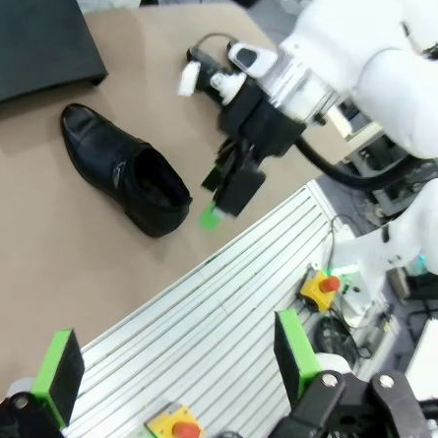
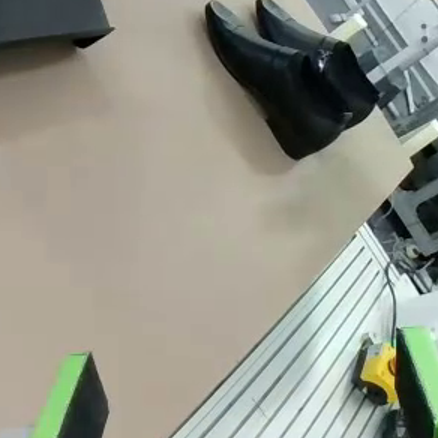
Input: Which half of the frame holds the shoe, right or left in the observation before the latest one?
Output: left
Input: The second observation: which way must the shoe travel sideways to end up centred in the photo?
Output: left
